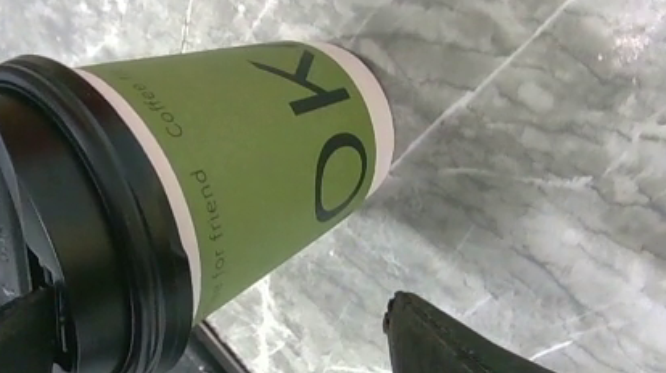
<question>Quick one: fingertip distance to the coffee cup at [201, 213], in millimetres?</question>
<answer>about 23 mm</answer>
